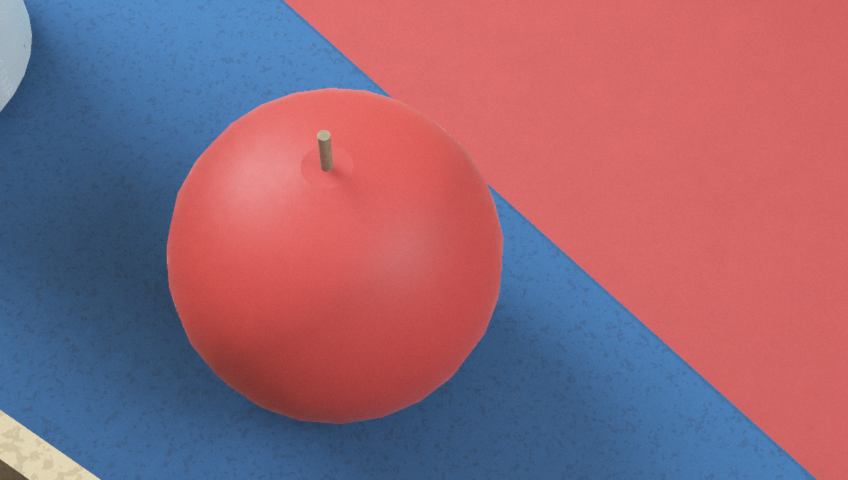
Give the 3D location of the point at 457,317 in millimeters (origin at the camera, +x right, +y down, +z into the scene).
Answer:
(7, 15, 265)

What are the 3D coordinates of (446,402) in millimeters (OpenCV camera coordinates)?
(5, 37, 304)

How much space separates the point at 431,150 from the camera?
0.879 ft

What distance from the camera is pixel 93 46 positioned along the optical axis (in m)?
0.361

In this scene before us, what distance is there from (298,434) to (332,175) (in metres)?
0.071

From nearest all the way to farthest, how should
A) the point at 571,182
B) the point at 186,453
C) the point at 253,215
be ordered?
the point at 253,215, the point at 186,453, the point at 571,182

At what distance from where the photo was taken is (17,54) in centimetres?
34.2

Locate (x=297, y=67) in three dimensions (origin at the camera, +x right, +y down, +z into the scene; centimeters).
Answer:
(-3.4, -4.6, 35.7)

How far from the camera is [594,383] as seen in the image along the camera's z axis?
0.307 metres

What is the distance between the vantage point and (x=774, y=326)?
1.318 meters

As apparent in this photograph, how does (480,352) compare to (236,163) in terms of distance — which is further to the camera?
(480,352)

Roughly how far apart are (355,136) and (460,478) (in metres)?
0.082

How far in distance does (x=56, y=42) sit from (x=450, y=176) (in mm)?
147

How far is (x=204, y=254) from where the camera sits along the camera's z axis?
0.261 metres

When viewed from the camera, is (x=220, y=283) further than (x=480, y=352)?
No

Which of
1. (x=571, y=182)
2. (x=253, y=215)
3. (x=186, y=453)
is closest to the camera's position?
(x=253, y=215)

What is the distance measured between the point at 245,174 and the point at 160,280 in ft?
0.232

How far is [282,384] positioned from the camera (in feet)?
0.863

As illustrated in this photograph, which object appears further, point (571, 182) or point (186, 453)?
point (571, 182)

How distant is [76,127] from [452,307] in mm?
134

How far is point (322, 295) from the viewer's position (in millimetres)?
252

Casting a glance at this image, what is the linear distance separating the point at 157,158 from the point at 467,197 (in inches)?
4.20

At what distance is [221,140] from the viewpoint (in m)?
0.274
